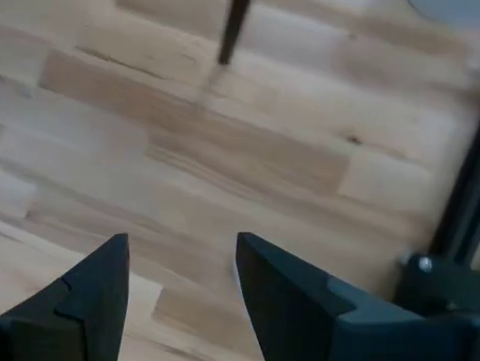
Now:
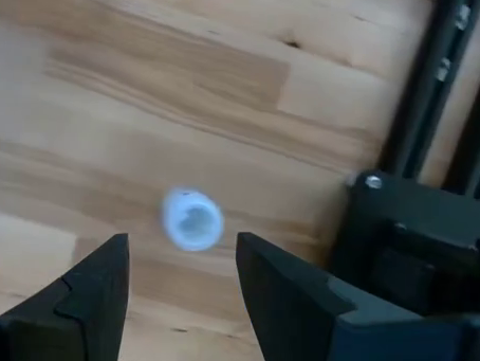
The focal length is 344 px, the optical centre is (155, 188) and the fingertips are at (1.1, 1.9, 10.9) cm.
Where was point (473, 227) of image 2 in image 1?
out of view
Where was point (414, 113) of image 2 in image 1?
[467, 202]
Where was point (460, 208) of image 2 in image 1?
out of view
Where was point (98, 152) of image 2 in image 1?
[184, 221]
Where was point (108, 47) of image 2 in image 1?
[197, 137]
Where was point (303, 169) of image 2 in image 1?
[361, 247]
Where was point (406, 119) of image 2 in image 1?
[458, 208]
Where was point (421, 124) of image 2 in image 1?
[474, 211]
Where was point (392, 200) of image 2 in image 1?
[443, 282]
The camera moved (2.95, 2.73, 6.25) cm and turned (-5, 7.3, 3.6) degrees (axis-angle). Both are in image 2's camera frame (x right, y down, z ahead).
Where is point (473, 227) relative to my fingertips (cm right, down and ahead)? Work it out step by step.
Same point in image 1: out of view, so can't triangulate
Estimated depth ≈ 23.8 cm
Right of the camera ≈ 22.3 cm
Down from the camera ≈ 2.7 cm
Offset = (right, down, depth) - fingertips = (22.3, 2.7, 23.8) - (1.1, 1.9, 10.9) = (21.2, 0.8, 12.9) cm
Would closing now pinch that exact spot? no
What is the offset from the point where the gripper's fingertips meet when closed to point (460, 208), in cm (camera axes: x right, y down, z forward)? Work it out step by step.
Same point in image 1: out of view, so can't triangulate
Estimated depth ≈ 23.7 cm
Right of the camera ≈ 21.3 cm
Down from the camera ≈ 1.4 cm
Offset = (right, down, depth) - fingertips = (21.3, 1.4, 23.7) - (1.1, 1.9, 10.9) = (20.2, -0.5, 12.8) cm
Would closing now pinch that exact spot? no
